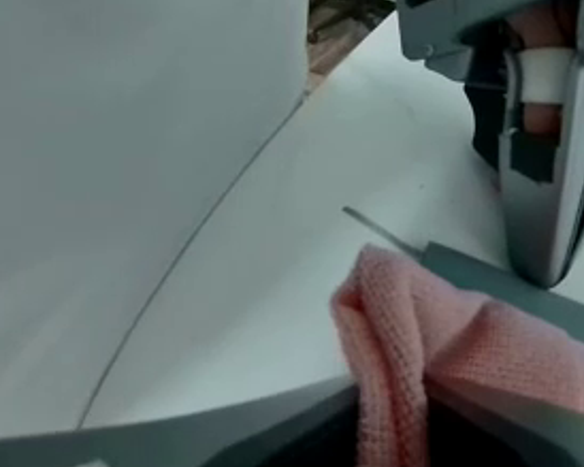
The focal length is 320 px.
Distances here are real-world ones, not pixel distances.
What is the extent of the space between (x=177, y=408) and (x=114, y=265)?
0.196 feet

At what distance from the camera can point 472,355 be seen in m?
0.098

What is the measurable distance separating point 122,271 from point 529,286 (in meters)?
0.179

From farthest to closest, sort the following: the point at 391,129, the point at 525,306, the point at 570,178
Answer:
1. the point at 391,129
2. the point at 525,306
3. the point at 570,178

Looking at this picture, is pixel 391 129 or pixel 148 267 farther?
pixel 391 129

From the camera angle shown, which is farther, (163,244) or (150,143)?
(163,244)

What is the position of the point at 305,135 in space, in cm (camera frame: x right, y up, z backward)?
(0.7, 6.0, -19.6)

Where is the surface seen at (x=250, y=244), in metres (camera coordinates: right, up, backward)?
(-0.020, -0.005, -0.161)

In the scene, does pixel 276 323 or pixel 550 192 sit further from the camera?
pixel 276 323

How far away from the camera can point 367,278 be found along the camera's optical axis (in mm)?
104

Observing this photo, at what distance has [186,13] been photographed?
0.106m

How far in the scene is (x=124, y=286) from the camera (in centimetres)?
13.3

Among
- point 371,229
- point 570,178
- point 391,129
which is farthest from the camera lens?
point 391,129

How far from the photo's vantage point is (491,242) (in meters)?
0.148

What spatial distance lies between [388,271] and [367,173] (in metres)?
0.090

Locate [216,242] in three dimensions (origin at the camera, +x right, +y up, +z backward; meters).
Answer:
(-0.037, -0.004, -0.162)

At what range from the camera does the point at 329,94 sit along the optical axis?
216 mm

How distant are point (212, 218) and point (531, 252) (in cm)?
15.6

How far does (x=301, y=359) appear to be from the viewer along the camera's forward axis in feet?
0.428

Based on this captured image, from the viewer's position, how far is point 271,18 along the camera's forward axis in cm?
15.1

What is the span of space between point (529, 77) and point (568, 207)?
5.4 cm

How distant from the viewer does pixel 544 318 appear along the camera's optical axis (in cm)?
11.4

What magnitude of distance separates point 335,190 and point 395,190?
0.033 m
